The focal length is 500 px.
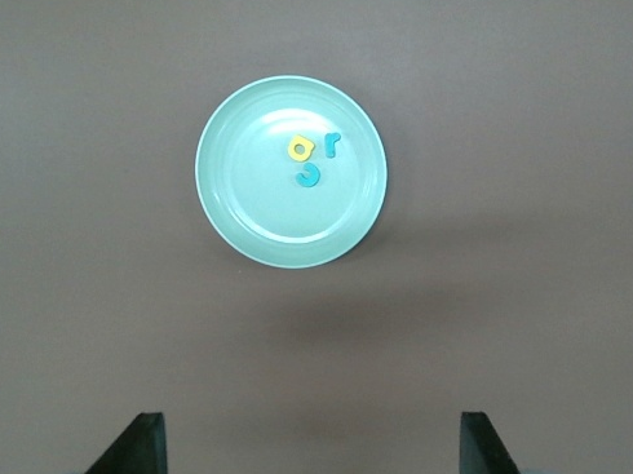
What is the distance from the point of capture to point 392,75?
511 millimetres

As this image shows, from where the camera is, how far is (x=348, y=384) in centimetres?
57.8

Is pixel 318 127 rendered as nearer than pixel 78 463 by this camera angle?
Yes

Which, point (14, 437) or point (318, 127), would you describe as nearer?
point (318, 127)

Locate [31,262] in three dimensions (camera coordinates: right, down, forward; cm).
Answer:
(-32.4, 2.9, 58.7)

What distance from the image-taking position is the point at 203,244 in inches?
22.20

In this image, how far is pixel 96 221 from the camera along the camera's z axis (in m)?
0.57

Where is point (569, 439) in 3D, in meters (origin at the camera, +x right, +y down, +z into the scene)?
(0.296, 0.238, 0.567)

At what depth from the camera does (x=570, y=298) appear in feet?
1.76

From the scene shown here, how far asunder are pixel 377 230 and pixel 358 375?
170 millimetres

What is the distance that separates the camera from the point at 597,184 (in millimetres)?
511

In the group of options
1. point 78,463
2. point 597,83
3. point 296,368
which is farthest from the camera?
point 78,463

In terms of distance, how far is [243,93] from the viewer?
50.6 cm

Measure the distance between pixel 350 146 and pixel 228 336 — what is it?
0.841ft

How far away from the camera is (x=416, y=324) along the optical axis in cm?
55.8

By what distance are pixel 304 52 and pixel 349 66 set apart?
0.05m

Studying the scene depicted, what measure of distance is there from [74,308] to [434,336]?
1.360 feet
